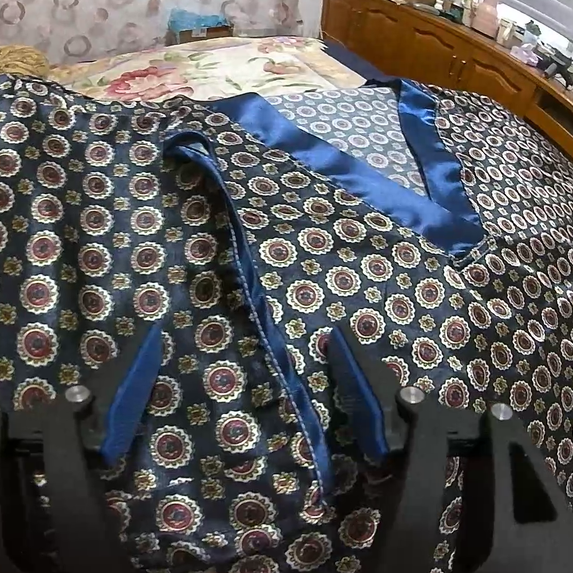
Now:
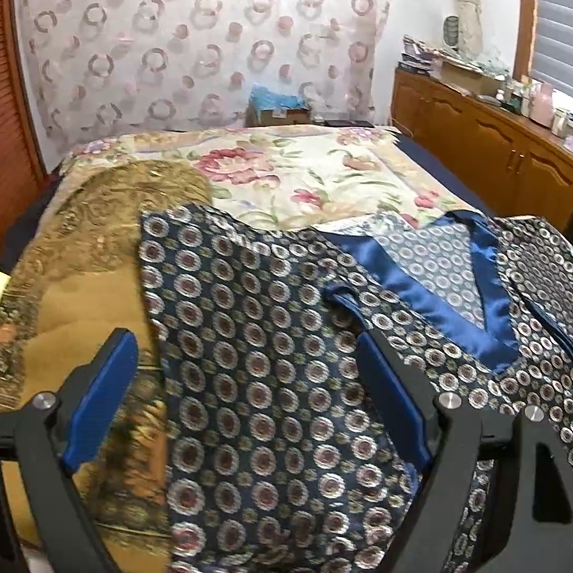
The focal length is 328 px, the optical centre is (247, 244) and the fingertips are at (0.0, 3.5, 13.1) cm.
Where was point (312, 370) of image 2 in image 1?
[140, 256]
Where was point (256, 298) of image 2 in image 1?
[61, 163]
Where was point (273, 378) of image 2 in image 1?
[71, 269]
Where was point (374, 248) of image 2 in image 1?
[260, 105]
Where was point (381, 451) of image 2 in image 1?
[255, 388]
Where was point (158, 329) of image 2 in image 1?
out of view
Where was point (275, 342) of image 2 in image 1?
[83, 218]
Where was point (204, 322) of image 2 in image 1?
out of view
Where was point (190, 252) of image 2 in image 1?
out of view
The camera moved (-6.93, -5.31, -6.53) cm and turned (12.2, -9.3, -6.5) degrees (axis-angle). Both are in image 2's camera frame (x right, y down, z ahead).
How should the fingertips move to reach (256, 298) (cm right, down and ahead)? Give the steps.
In image 1: (61, 163)
Lens distortion: too large to triangulate
Estimated depth ≈ 22.1 cm
Right of the camera = (x - centre x) · depth / focal length = (256 - 247) · 22.1 / 328 = 0.6 cm
Down from the camera = (y - centre y) · depth / focal length = (298 - 244) · 22.1 / 328 = 3.6 cm
From the fingertips = (right, down, depth) - fingertips = (0.6, 3.6, 22.1) - (0.0, 3.5, 13.1) = (0.6, 0.1, 9.0) cm
Is that point where the fingertips would close? no
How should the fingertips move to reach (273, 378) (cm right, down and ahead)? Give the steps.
In image 1: (71, 269)
Lens distortion: too large to triangulate
Estimated depth ≈ 18.8 cm
Right of the camera ≈ 1.6 cm
Down from the camera ≈ 8.2 cm
From the fingertips = (right, down, depth) - fingertips = (1.6, 8.2, 18.8) - (0.0, 3.5, 13.1) = (1.6, 4.7, 5.7) cm
Is that point where the fingertips would close? no
